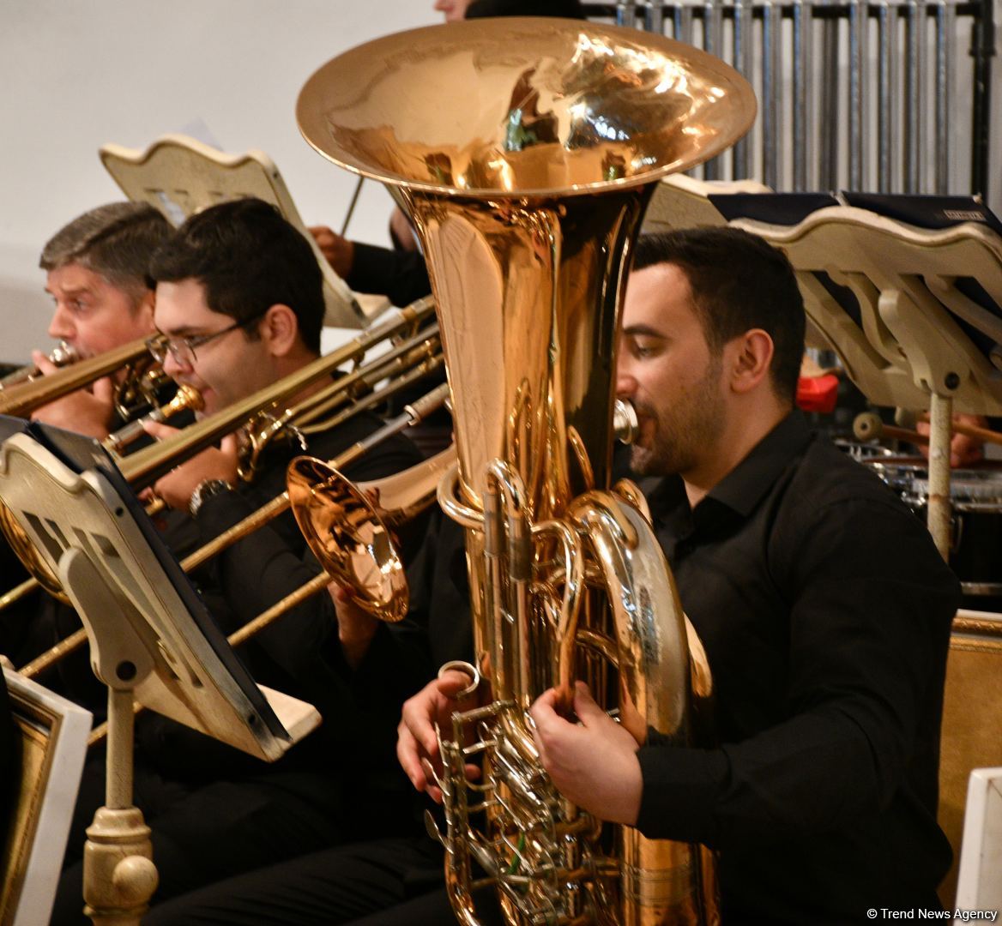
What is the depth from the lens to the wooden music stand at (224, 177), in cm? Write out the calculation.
Edges: (110, 144), (378, 316)
Actual size across the view ≈ 41.7 cm
Size in the image = √((378 - 110)² + (316 - 144)²) = 318 px
Focal length ≈ 4470 px
Depth = focal length · actual size / size in the image = 4470 · 41.7 / 318 = 586.2 cm
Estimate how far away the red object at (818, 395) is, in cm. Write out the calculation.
Edges: (796, 393), (838, 393)
Actual size across the view ≈ 5.4 cm
Size in the image = 838 - 796 = 42 px
Depth = focal length · actual size / size in the image = 4470 · 5.4 / 42 = 574.7 cm
